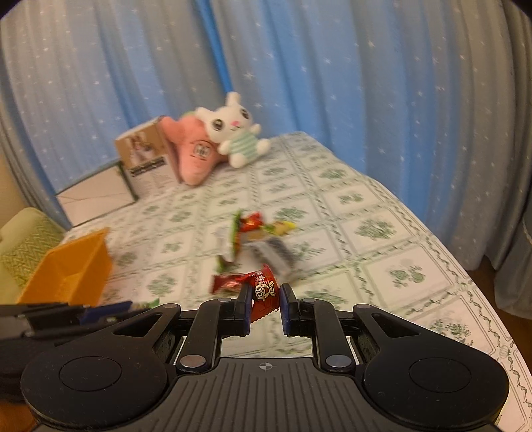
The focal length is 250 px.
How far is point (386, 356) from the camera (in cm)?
5.5
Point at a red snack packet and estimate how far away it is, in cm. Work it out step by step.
Position in the image: (263, 282)
Edge pixels: (251, 272), (268, 313)
Span in the image = √((268 - 251)² + (313 - 272)²) = 44 px
Real span ≈ 2.6 cm
Distance from the camera = focal length · real span / span in the image = 250 · 2.6 / 44 = 14.8 cm
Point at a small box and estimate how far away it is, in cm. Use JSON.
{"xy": [143, 147], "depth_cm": 56.6}
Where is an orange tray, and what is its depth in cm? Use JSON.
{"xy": [72, 273], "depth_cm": 41.1}
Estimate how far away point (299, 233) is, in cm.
34.6
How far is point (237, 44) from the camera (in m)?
0.590
